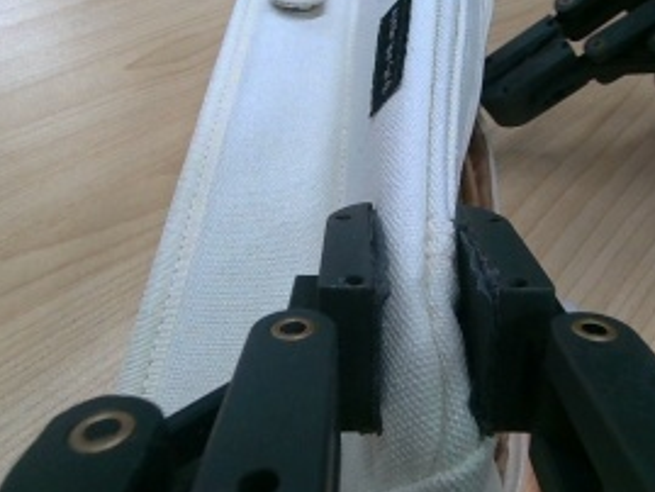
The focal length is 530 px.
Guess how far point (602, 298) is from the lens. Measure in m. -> approximately 0.200m
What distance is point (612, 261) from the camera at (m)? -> approximately 0.211m
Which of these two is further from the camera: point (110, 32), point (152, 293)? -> point (110, 32)
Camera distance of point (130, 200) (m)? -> approximately 0.197m
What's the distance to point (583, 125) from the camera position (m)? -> approximately 0.256m
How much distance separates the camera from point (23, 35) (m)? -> approximately 0.235m
